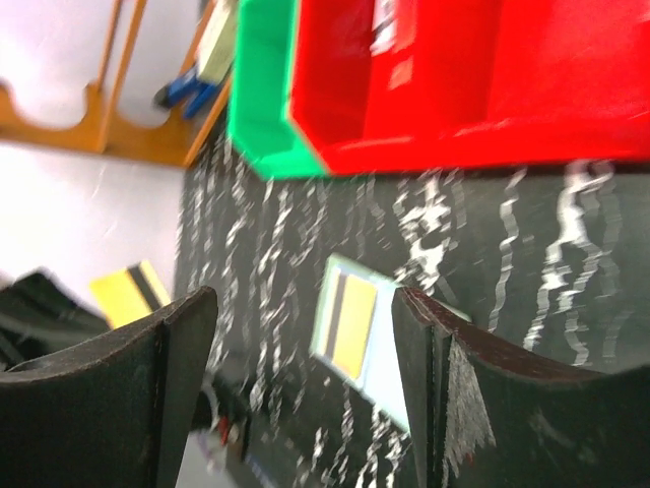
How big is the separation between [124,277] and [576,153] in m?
0.274

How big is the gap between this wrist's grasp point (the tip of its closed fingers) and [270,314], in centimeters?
35.0

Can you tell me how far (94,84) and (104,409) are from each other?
725 millimetres

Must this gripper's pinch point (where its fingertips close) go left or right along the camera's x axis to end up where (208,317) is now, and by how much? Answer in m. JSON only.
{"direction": "left", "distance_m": 0.032}

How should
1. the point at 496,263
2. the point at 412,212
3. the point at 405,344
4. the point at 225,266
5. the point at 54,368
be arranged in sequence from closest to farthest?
the point at 54,368 → the point at 405,344 → the point at 496,263 → the point at 412,212 → the point at 225,266

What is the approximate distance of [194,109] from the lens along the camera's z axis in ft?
2.255

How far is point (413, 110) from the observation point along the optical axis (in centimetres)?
23.6

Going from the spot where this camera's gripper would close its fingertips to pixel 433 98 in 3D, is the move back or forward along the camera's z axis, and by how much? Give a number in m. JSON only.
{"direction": "forward", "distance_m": 0.081}

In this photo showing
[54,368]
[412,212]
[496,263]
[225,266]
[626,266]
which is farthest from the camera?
[225,266]

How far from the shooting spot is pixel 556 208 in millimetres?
231

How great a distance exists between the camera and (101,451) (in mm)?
67

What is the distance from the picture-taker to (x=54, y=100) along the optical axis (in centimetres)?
61.1

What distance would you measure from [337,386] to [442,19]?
31.1 centimetres

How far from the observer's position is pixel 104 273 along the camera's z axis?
74.1cm

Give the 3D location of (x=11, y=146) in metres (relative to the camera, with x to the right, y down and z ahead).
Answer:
(-0.503, -0.161, 0.632)

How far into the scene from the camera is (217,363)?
2.015 ft

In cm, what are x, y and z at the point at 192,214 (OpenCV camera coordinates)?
(-24.3, -6.1, 72.7)

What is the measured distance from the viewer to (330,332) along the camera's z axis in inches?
14.96

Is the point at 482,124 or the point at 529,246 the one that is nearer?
the point at 482,124

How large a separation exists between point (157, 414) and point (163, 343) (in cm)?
1.6

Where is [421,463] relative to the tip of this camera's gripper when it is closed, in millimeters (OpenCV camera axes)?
(35, 43, -39)

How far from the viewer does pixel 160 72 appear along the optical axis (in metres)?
0.664

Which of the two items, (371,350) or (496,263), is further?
(371,350)

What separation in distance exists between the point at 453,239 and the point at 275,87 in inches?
10.43

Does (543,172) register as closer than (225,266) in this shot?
Yes

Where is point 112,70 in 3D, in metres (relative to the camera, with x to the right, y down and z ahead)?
(-0.295, -0.244, 0.545)

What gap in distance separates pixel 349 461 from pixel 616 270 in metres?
0.275
